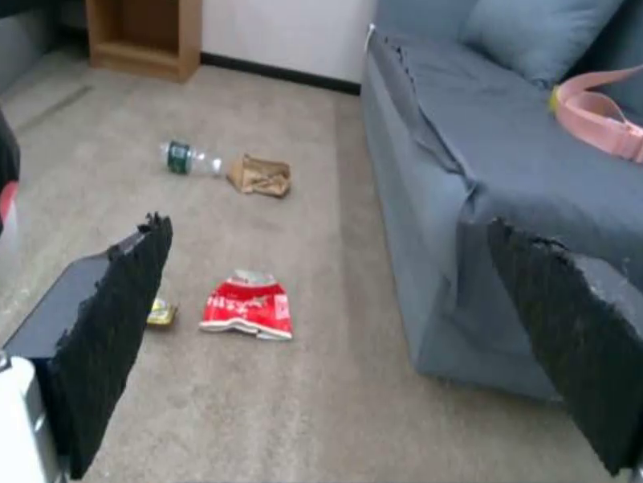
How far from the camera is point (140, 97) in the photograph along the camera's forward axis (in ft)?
4.815

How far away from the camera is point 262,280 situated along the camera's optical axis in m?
0.745

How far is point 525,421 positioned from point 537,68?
0.817 metres

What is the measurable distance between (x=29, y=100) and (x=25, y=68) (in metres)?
0.236

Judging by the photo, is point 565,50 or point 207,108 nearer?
point 565,50

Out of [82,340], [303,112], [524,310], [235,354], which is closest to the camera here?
[82,340]

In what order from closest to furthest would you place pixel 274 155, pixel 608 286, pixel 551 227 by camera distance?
pixel 608 286
pixel 551 227
pixel 274 155

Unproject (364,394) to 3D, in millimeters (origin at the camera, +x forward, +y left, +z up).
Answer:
(690, -73, -199)

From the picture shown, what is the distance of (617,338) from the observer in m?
0.083

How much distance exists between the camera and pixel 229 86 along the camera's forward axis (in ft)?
5.755

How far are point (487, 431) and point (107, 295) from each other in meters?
0.728

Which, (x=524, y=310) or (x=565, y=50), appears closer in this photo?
(x=524, y=310)

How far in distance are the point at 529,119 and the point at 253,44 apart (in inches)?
55.48

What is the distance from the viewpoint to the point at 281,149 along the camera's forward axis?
1.364 meters

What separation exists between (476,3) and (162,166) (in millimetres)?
1388

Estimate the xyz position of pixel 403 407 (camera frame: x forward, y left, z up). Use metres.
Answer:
(0.688, -0.140, -0.214)

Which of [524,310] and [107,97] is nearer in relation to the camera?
[524,310]

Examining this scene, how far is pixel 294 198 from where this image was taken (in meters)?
1.128

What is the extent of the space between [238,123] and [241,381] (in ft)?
3.189

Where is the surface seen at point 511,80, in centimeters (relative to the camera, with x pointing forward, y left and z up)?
(115.7, -54.9, 35.0)

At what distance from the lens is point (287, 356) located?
2.345 ft

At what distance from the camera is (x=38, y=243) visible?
0.786m

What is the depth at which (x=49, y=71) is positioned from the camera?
1.493 metres
